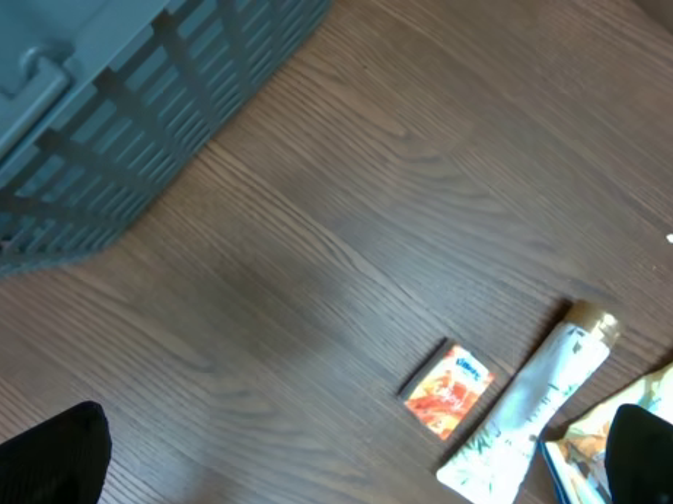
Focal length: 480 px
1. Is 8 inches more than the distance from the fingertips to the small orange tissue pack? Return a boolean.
False
